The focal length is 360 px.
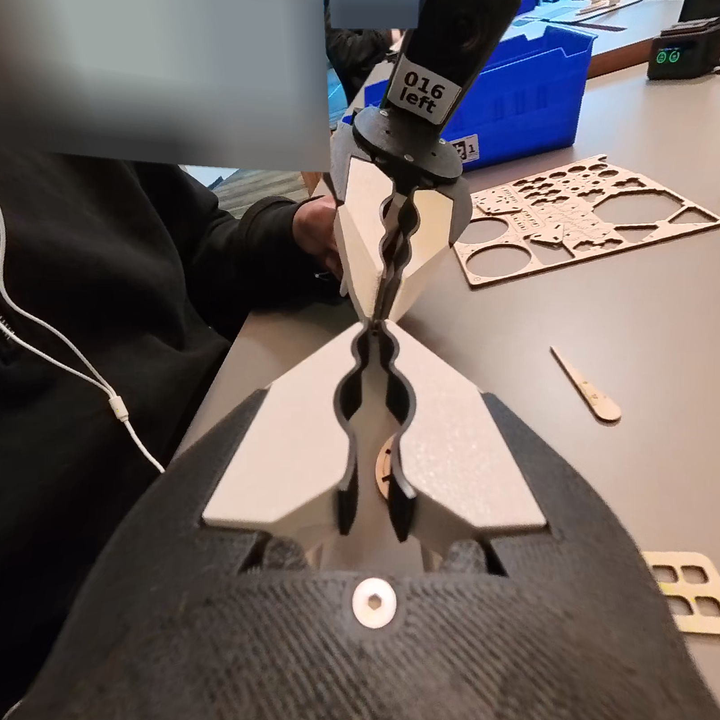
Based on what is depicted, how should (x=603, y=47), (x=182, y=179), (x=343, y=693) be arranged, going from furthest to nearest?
1. (x=603, y=47)
2. (x=182, y=179)
3. (x=343, y=693)

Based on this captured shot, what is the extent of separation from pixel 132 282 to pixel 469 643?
304mm

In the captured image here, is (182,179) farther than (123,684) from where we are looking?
Yes

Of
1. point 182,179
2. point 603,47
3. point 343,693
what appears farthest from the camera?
point 603,47

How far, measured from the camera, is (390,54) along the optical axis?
1625 millimetres

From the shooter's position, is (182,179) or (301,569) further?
(182,179)

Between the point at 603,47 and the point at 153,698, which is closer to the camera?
the point at 153,698

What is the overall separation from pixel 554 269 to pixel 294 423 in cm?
26.8

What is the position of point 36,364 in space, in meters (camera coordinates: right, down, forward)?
(-0.181, 0.002, 0.212)

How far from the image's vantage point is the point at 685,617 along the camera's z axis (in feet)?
0.396

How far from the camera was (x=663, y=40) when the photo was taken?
1.545 feet

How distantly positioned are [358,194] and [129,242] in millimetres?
211

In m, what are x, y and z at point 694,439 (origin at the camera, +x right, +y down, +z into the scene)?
(0.155, 0.037, 0.160)

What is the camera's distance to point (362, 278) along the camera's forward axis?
0.534ft

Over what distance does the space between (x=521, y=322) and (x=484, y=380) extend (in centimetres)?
5.8

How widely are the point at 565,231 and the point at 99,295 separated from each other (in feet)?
1.193

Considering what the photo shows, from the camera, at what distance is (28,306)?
0.709 ft

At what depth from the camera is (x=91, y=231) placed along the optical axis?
0.857ft

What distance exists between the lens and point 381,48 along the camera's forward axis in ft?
5.808

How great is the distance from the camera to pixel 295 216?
27.9 cm

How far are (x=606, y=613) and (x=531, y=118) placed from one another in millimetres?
508

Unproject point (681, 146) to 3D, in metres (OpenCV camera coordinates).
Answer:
(0.328, -0.218, 0.348)

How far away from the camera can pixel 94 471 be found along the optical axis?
211 millimetres
